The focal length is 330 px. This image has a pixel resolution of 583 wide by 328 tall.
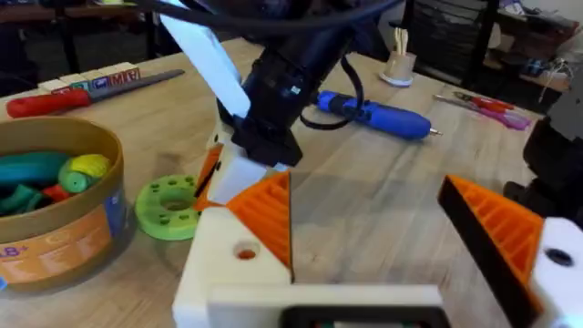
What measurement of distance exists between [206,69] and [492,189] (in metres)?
0.464

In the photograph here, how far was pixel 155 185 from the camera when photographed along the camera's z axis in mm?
378

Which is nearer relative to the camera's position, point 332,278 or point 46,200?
point 46,200

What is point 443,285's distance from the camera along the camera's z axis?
13.69 inches

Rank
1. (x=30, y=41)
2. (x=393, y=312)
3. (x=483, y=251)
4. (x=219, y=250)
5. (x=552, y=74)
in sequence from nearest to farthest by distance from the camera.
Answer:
(x=393, y=312) → (x=219, y=250) → (x=483, y=251) → (x=552, y=74) → (x=30, y=41)

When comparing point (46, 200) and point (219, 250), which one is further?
point (46, 200)

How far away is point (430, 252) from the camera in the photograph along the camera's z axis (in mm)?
382

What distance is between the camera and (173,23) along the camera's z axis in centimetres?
21.9

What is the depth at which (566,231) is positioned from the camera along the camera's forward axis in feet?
0.385

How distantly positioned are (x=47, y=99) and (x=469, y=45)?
1640 millimetres

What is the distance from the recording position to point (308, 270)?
1.109ft

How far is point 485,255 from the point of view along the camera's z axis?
0.129 m

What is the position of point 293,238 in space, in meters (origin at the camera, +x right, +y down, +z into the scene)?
(0.005, 0.079, 0.369)

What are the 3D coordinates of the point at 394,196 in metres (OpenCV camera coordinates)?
(0.145, 0.040, 0.456)

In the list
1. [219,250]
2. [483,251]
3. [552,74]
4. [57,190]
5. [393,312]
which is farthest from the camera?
[552,74]

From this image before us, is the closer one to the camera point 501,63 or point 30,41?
point 501,63

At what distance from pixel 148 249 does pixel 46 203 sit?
9.6cm

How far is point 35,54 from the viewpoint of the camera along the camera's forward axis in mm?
2653

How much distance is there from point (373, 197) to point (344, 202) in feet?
0.147

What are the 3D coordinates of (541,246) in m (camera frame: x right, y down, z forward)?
(0.085, 0.027, 0.112)

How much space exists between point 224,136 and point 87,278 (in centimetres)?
17.8

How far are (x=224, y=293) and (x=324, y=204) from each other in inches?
13.28

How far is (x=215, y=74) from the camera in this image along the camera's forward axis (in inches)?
9.63
